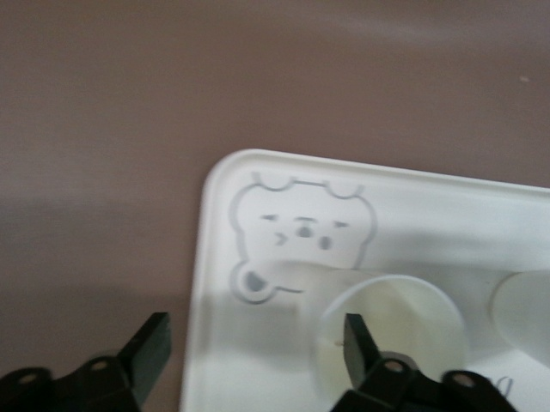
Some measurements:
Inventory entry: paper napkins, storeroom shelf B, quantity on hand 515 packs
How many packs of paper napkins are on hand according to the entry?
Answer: The entry lists 515 packs of paper napkins on hand.
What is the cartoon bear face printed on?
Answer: The cartoon bear face is printed on the white tray.
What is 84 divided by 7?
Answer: 84 divided by 7 is 12.
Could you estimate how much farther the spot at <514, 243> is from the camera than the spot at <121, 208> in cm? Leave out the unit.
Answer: 3.9
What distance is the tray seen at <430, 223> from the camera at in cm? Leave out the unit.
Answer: 24.4
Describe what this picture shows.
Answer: A white tray with a cartoon animal drawing holds pale cups on a plain brown surface, with black gripper fingers at the bottom edge.
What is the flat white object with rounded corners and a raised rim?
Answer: A tray
